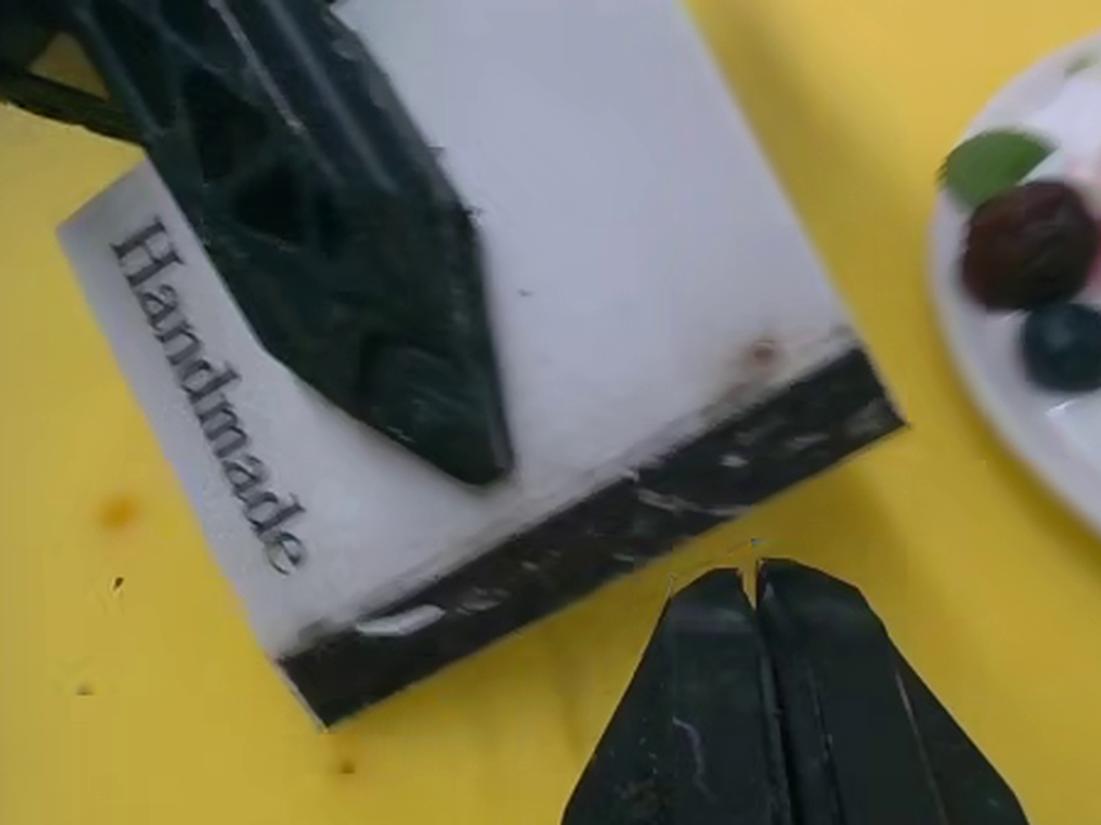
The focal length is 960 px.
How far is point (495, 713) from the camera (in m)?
0.123
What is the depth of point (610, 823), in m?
0.064
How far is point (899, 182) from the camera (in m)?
0.168
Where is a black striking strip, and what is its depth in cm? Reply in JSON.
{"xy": [828, 414], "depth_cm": 9.8}
